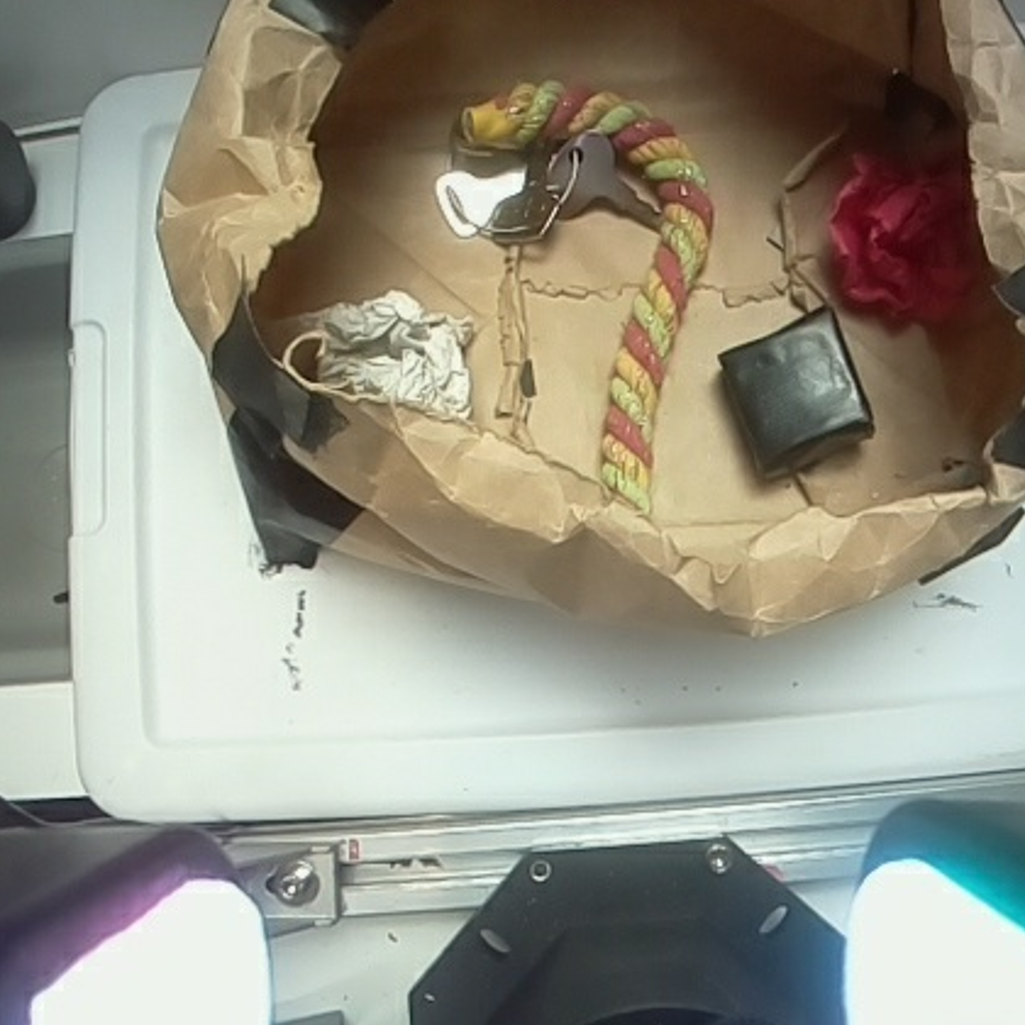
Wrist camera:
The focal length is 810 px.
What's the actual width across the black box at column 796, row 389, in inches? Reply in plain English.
To fit around the black box at column 796, row 389, the fingers should spread 1.6 inches.
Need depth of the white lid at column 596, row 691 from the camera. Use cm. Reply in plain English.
The range from the camera to the white lid at column 596, row 691 is 28.2 centimetres.
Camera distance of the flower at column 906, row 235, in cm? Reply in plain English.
Looking through the camera, the flower at column 906, row 235 is about 25.1 centimetres away.
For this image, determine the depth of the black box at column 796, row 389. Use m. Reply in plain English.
Along the camera's viewing axis, the black box at column 796, row 389 is 0.263 metres out.
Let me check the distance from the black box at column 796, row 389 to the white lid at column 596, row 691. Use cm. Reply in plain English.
The 3D distance between the black box at column 796, row 389 and the white lid at column 596, row 691 comes to 12.2 centimetres.
